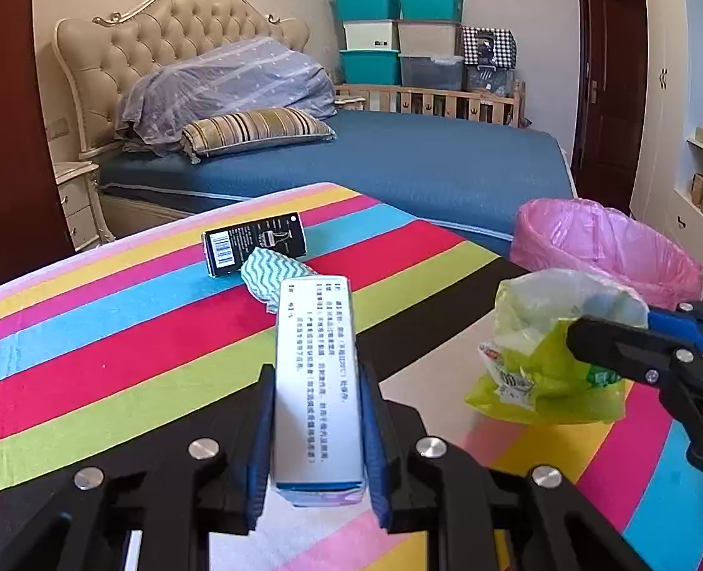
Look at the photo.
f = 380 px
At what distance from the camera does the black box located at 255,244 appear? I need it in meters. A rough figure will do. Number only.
0.31
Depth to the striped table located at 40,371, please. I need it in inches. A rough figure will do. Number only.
8
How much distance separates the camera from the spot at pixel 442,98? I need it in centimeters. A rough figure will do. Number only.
296
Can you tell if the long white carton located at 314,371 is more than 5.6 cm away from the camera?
Yes
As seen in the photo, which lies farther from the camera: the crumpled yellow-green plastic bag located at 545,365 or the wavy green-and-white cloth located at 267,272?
wavy green-and-white cloth
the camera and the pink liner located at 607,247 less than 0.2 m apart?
No
